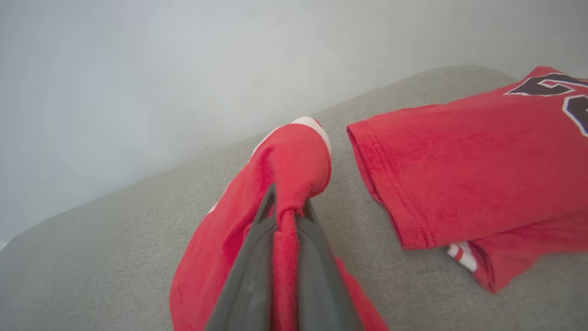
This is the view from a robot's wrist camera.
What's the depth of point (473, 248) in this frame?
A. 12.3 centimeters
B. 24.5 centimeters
A.
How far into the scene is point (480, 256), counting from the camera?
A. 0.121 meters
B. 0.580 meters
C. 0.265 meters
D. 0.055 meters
A.
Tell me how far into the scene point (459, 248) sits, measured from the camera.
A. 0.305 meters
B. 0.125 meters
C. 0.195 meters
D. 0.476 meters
B.
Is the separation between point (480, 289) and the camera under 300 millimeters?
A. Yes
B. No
A.
